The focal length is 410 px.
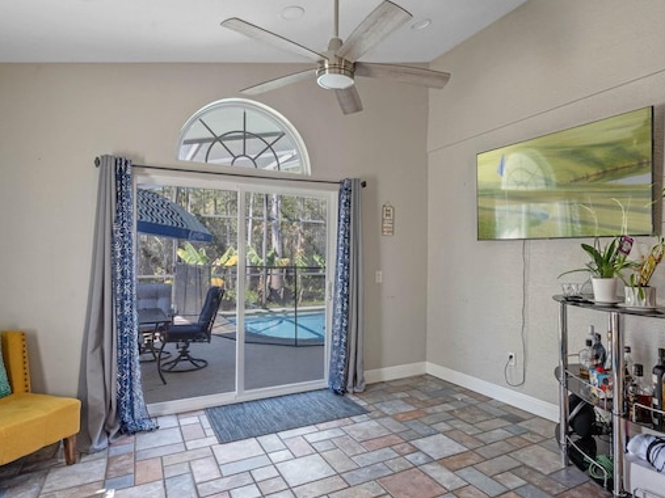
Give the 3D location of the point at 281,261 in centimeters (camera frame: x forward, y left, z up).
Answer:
(410, 50, -13)

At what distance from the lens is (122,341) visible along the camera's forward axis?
331cm

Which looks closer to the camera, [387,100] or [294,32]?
[294,32]

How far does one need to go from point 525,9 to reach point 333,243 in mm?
2765

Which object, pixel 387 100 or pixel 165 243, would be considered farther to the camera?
pixel 387 100

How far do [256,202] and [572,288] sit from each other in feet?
9.23

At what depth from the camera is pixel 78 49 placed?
3148 millimetres

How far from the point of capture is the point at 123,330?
10.8 ft

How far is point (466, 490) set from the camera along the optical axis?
233cm

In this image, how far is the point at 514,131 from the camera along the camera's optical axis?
3.63m

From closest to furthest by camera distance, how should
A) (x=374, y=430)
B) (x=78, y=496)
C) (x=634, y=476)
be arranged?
(x=634, y=476)
(x=78, y=496)
(x=374, y=430)

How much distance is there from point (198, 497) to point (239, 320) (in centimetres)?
170

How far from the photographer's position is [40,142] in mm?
3275

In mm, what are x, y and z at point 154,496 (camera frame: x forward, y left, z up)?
(2392, 1031, -1441)

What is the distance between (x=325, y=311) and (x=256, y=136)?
1910 millimetres

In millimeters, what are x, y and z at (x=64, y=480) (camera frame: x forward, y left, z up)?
(2595, 1655, -1442)

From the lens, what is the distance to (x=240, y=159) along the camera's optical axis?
398cm

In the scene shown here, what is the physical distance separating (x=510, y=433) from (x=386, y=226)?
7.79 ft

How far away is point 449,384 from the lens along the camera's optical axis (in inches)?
167

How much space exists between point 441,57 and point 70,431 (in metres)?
4.76

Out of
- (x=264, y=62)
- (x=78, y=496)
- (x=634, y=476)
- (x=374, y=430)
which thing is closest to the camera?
(x=634, y=476)

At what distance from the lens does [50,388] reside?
327cm
